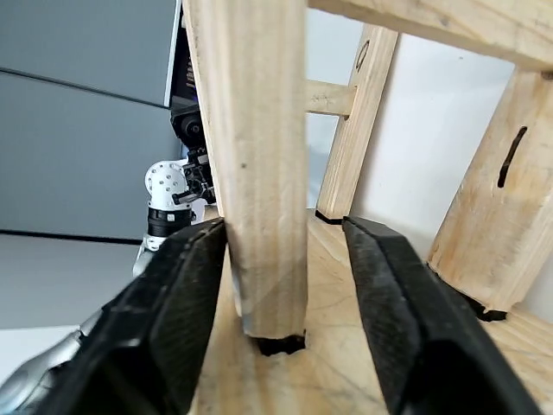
Let me check the distance from the spot at [289, 256] to the thin round crossbar at pixel [328, 97]. (Unit: centimeters) Return JSON.
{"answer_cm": 18.9}
Estimate the distance that separates the spot at [252, 220] and the spot at [79, 353]. (Unit: centimeters) Return JSON.
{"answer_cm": 4.9}
Which is at a greater distance from the camera, the thin round crossbar at pixel [328, 97] or the spot at [289, 256]? Return JSON.
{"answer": "thin round crossbar at pixel [328, 97]"}
i need the depth for the spot at [79, 353]
(Unit: centimeters) Return JSON.
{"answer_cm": 4.9}
Quick one: the spot at [391, 42] or the spot at [252, 220], which is farther out from the camera? Return JSON.
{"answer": "spot at [391, 42]"}
What's the depth to the spot at [257, 320], in centimeters? Return JSON.
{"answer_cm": 9.1}
From the camera, how far is the spot at [399, 278], in centimeters? Return JSON.
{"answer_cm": 6.0}
